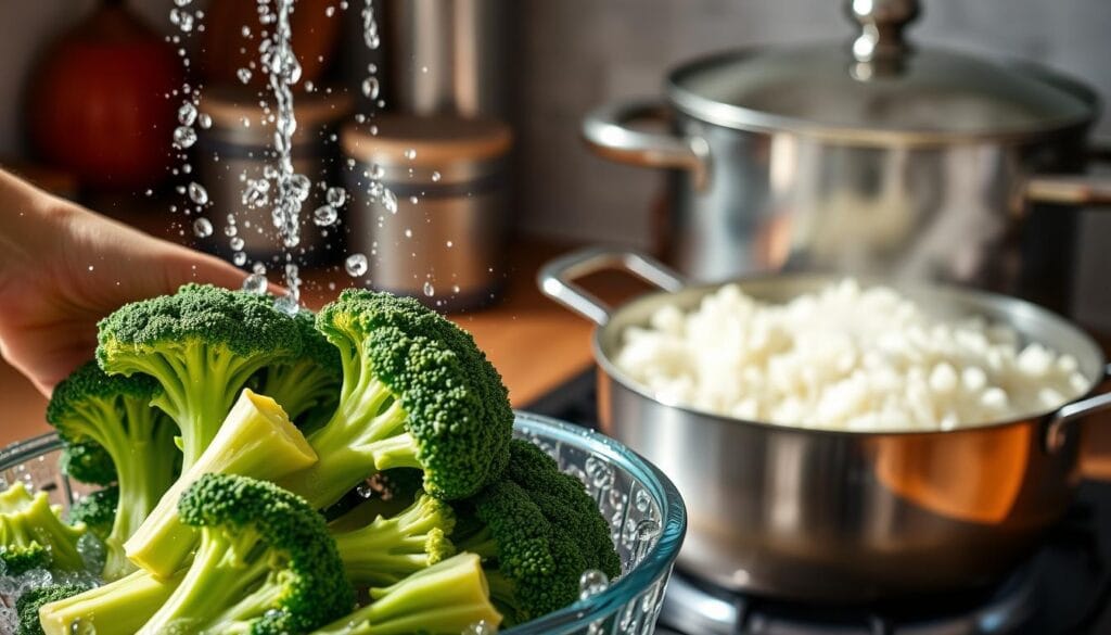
A ruler laid along the cooked white rice at pixel (843, 363) would read about 22.3 cm.
Of the two, the cooked white rice at pixel (843, 363) and the broccoli stem at pixel (227, 453), the farther is the cooked white rice.
The length of the canister lid at pixel (425, 141) is about 10.6 cm.
